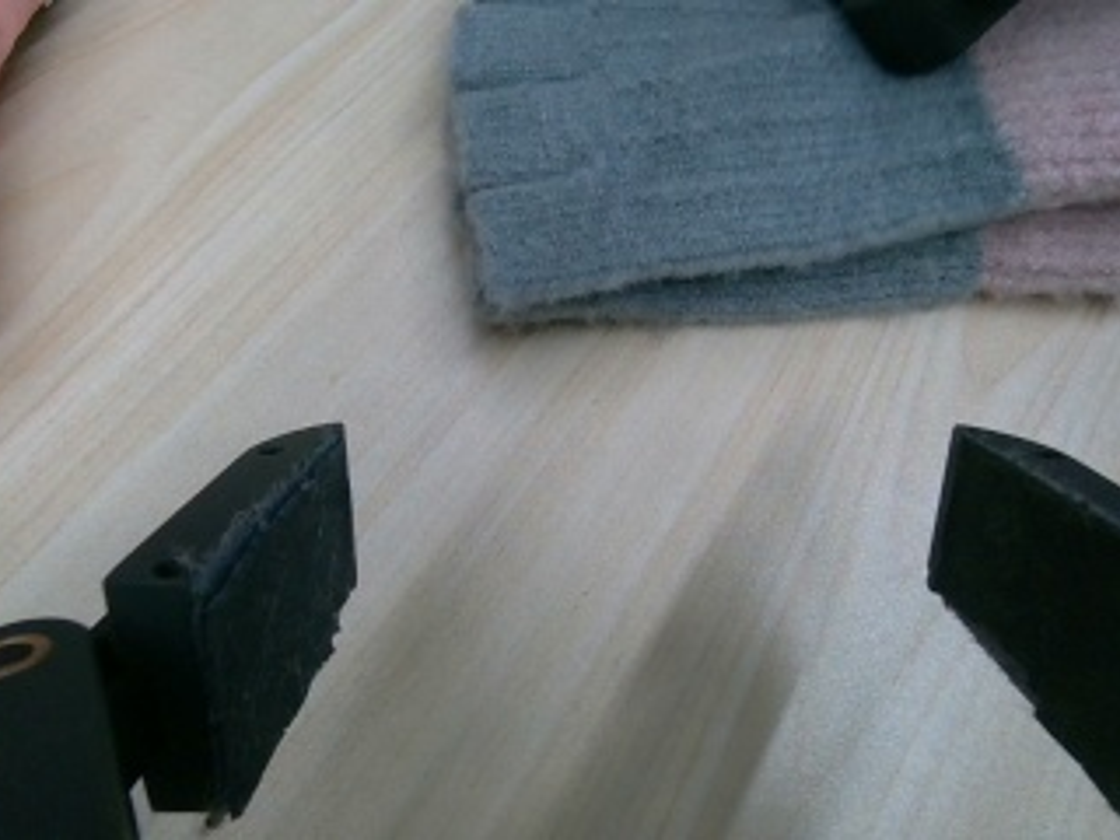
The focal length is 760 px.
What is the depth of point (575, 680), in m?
0.12
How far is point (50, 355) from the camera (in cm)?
13.2
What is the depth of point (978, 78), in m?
0.14
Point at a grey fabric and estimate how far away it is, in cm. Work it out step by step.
Location: (719, 180)
Endpoints: (463, 161), (1013, 161)
Apparent size = 1013 - 463 = 550 px
Physical size ≈ 10.2 cm
Distance from the camera = focal length × physical size / apparent size = 760 × 10.2 / 550 = 14.1 cm
